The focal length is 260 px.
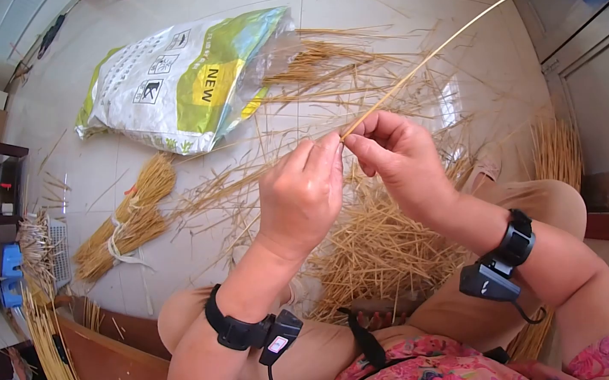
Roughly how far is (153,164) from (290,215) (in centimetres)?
73.8

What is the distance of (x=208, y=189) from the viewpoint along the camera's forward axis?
78.8 cm

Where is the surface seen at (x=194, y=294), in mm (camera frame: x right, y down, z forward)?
(-161, 144, 332)

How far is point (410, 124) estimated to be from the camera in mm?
227

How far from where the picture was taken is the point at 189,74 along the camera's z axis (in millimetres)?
722

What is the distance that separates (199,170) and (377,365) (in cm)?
73.3

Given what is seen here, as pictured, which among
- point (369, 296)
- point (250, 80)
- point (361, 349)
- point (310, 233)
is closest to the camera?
point (310, 233)

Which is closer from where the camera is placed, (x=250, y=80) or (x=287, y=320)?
(x=287, y=320)

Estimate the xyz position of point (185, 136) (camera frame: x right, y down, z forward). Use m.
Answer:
(-0.360, -0.164, 0.725)

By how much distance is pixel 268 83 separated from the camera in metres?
0.767

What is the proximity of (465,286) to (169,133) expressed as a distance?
813 millimetres

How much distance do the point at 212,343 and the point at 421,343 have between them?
305 mm

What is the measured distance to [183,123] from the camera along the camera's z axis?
2.382 ft

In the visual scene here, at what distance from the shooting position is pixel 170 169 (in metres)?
0.769

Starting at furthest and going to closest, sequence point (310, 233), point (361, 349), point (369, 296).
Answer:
point (369, 296), point (361, 349), point (310, 233)

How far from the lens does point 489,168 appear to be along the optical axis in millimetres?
562

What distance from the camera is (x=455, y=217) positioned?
8.25 inches

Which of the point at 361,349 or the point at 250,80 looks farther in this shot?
the point at 250,80

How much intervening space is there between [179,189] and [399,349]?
773mm

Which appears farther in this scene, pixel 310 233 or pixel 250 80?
pixel 250 80

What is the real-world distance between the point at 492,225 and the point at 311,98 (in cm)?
65.0

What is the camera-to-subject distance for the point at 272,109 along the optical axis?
2.521 ft

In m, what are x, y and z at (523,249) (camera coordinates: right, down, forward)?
(0.207, 0.054, 0.182)
